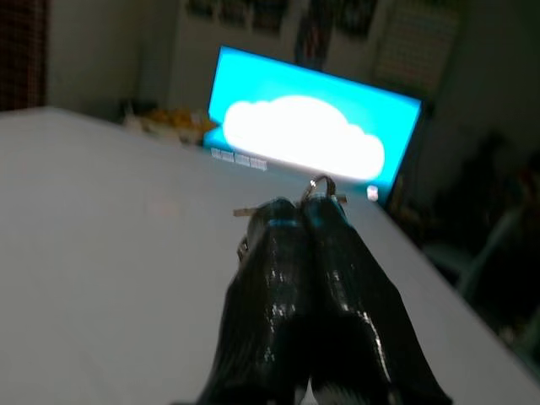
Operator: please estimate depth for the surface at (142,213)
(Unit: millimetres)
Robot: 413 millimetres
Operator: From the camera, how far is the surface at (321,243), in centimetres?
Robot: 7.1 centimetres
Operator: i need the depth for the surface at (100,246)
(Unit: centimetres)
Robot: 32.4 centimetres
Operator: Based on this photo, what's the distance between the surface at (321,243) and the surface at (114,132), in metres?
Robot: 0.944 metres
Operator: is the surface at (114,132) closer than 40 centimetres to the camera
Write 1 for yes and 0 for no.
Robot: 0
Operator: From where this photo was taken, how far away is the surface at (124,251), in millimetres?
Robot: 327 millimetres
